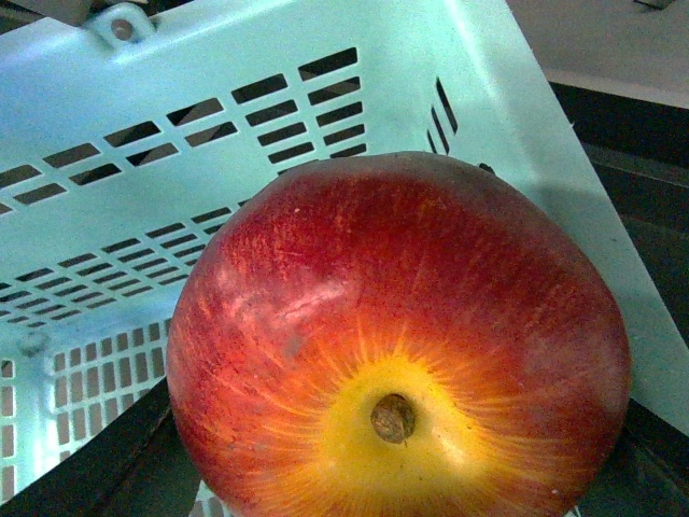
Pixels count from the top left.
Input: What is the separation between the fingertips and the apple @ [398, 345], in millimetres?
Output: Approx. 41 millimetres
